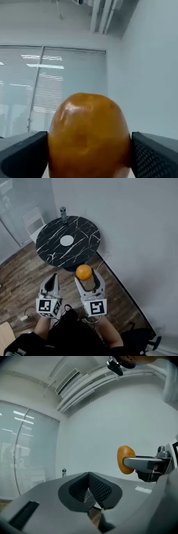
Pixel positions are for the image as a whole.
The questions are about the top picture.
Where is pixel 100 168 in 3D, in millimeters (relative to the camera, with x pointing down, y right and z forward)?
(52, 7, 75)

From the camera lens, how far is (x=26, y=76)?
1843 mm

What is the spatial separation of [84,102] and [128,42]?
199.5 centimetres

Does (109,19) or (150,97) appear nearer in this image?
(150,97)

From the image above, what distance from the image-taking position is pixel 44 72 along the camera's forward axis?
189.5 cm

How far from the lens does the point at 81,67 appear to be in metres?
1.970

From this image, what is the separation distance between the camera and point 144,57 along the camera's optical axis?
1291 mm

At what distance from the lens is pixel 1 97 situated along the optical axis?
171.8 centimetres

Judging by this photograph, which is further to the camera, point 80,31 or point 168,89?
point 80,31

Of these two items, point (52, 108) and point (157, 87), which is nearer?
point (157, 87)

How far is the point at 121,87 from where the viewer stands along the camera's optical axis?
1.875 metres

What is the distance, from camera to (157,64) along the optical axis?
3.402ft

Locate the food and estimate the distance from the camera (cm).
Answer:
(89,148), 7.2 cm

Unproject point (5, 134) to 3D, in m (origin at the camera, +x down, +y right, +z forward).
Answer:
(0.678, -1.202, 1.582)

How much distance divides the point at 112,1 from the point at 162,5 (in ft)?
2.896

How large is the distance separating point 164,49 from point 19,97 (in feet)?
6.387

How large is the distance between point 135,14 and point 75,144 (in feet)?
6.321

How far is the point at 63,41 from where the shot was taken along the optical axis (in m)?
2.062
